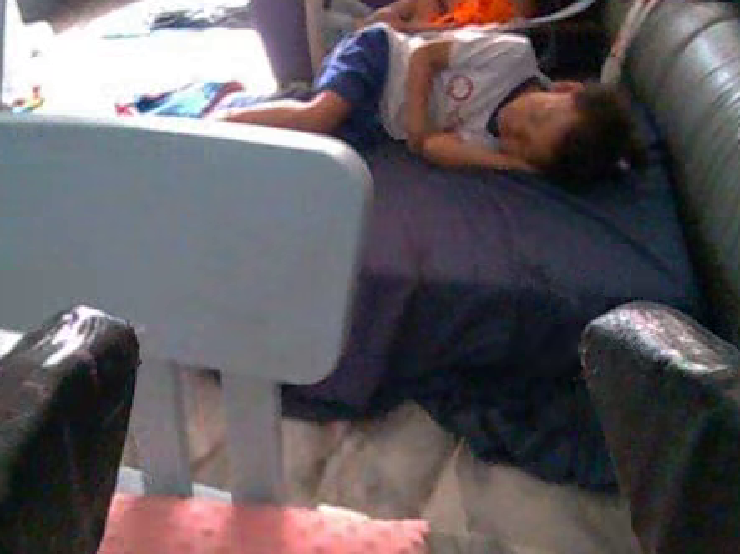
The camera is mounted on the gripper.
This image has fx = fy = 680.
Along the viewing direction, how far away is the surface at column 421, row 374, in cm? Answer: 97.3 centimeters.
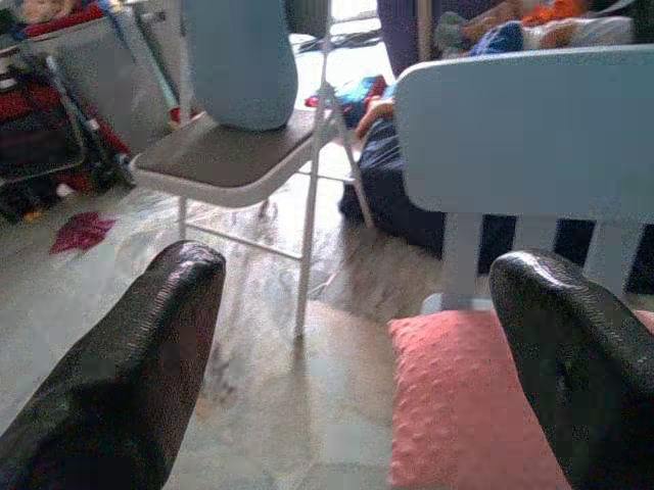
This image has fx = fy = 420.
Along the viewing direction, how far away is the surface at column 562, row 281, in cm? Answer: 7.8 centimeters.
